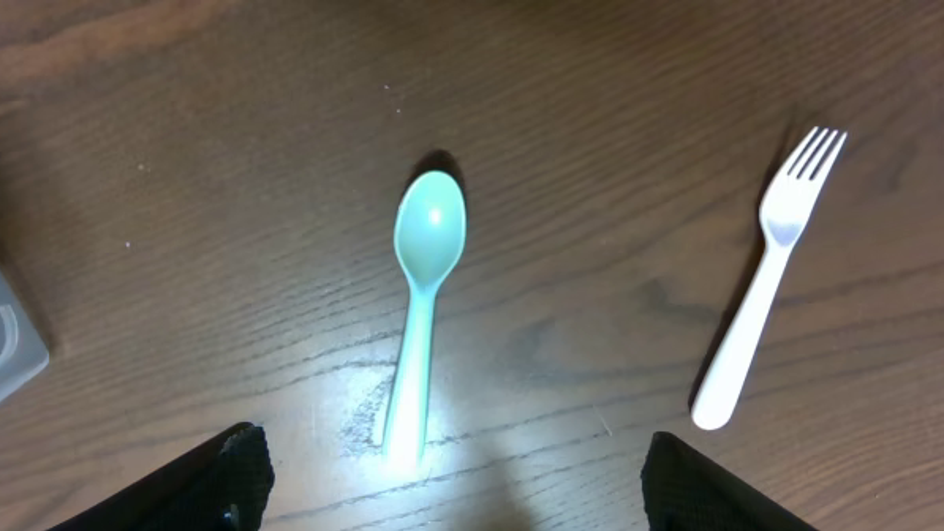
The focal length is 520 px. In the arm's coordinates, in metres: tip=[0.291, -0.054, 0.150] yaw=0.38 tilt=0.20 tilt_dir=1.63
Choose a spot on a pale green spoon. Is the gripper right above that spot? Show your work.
Pale green spoon: at (419, 316)
Going straight down, the gripper lands at: (430, 280)
Gap right in the image ≈ -0.005 m
Gap up in the image ≈ -0.018 m
Image right, in the arm's axes = (cos(yaw), sin(yaw)) = (cos(0.38), sin(0.38)) = (0.929, 0.371)
Image up, in the arm's axes = (-sin(yaw), cos(yaw)) = (-0.371, 0.929)
Move = gap right × image right + gap up × image up = -0.005 × (0.929, 0.371) + (-0.018) × (-0.371, 0.929) = (0.002, -0.019) m
New position = tip + move = (0.291, -0.054) + (0.002, -0.019) = (0.293, -0.073) m
Distance to move = √(0.002² + (-0.019)²) = 0.019 m
Lined up (within 0.02 m)? 0.019 < 0.02, so yes
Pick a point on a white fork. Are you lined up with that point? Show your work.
White fork: at (762, 293)
Going straight down, the gripper lands at: (430, 280)
Gap right in the image ≈ 0.165 m
Gap up in the image ≈ -0.008 m
Image right, in the arm's axes = (cos(yaw), sin(yaw)) = (cos(0.38), sin(0.38)) = (0.929, 0.371)
Image up, in the arm's axes = (-sin(yaw), cos(yaw)) = (-0.371, 0.929)
Move = gap right × image right + gap up × image up = 0.165 × (0.929, 0.371) + (-0.008) × (-0.371, 0.929) = (0.156, 0.054) m
New position = tip + move = (0.291, -0.054) + (0.156, 0.054) = (0.447, 0.000) m
Distance to move = √(0.156² + 0.054²) = 0.165 m
Lined up (within 0.02 m)? 0.165 ≥ 0.02, so no
